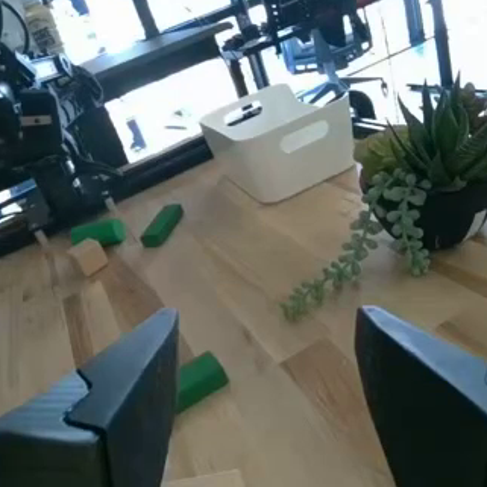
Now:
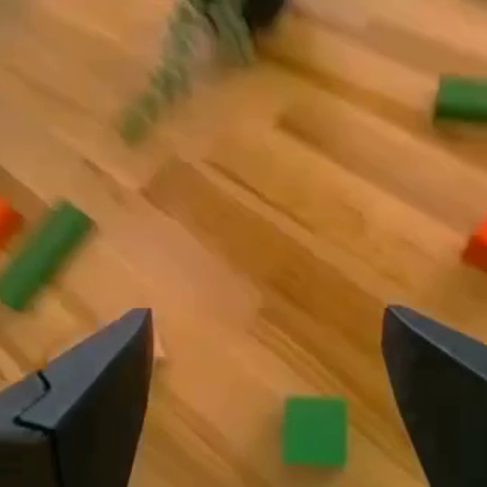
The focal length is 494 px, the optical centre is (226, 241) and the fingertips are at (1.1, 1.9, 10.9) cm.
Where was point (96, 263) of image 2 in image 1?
[214, 417]
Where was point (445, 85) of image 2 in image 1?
out of view
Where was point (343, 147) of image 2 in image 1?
out of view
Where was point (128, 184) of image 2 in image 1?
[273, 356]
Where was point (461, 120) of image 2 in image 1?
out of view
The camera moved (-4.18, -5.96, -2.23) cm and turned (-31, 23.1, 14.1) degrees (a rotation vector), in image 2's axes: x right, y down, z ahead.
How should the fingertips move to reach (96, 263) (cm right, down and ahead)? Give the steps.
In image 1: (214, 417)
Lens distortion: small
With the camera's turn undone = (214, 417) rotated by (31, -23.1, -14.1) degrees = (16, 167)
Parallax in y = 167 - 263 = -96 px
Pixels from centre = 167 - 241 = -74 px
Depth = (focal length * move down - pixels from centre * move ahead) / parallax = (494 * (-5.96) - (-74) * (-2.23)) / (-96) = (-2944.24 - 165.02) / (-96) = -3109.26 / (-96) = 32.4 cm
Right of the camera = (x - centre x) * depth / focal length = (96 - 226) * 32.4 / 494 = -8.5 cm
Down from the camera = (y - centre y) * depth / focal length = (263 - 241) * 32.4 / 494 = 1.4 cm
From the fingertips = (right, down, depth) - fingertips = (-8.5, 1.4, 32.4) - (1.1, 1.9, 10.9) = (-9.6, -0.5, 21.5) cm
Between the fingers? no
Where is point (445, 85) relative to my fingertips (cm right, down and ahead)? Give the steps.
In image 1: out of view, so can't triangulate
Estimated depth ≈ 31.3 cm
Right of the camera = (x - centre x) * depth / focal length = (445 - 226) * 31.3 / 494 = 13.9 cm
Down from the camera = (y - centre y) * depth / focal length = (85 - 241) * 31.3 / 494 = -9.9 cm
From the fingertips = (right, down, depth) - fingertips = (13.9, -9.9, 31.3) - (1.1, 1.9, 10.9) = (12.8, -11.8, 20.4) cm
Between the fingers? no
